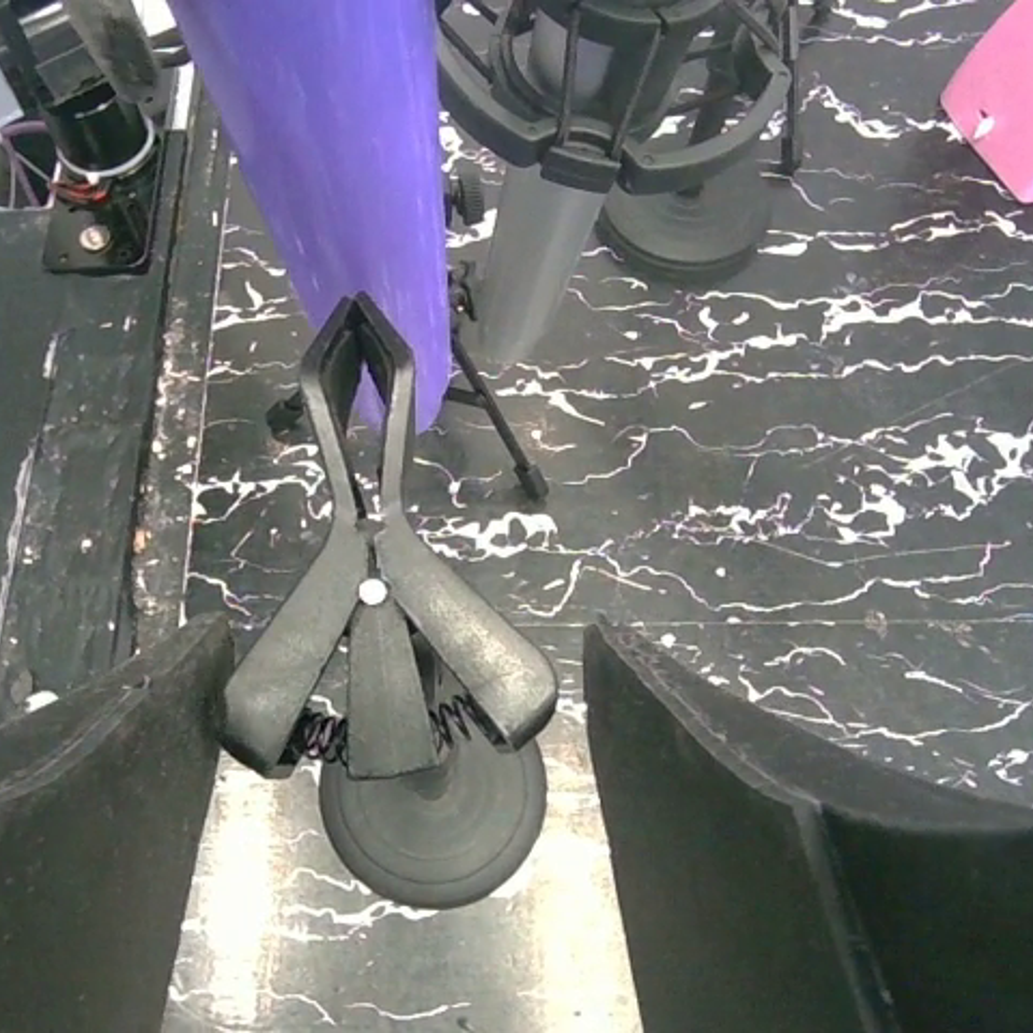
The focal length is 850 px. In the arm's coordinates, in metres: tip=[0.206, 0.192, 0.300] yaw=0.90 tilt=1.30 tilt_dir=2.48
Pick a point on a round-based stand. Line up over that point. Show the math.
Round-based stand: at (433, 840)
Where the gripper would land: (403, 637)
Offset right in the picture ≈ 0.005 m
Offset up in the picture ≈ -0.013 m
Picture right, in the arm's axes = (cos(yaw), sin(yaw)) = (cos(0.90), sin(0.90)) = (0.622, 0.783)
Picture up, in the arm's axes = (-sin(yaw), cos(yaw)) = (-0.783, 0.622)
Move = offset right × picture right + offset up × picture up = 0.005 × (0.622, 0.783) + (-0.013) × (-0.783, 0.622) = (0.013, -0.004) m
Target = tip + move = (0.206, 0.192) + (0.013, -0.004) = (0.219, 0.188) m
Length of the move = √(0.013² + (-0.004)²) = 0.014 m
Lined up before moving (within 0.02 m)? 0.014 < 0.02, so yes
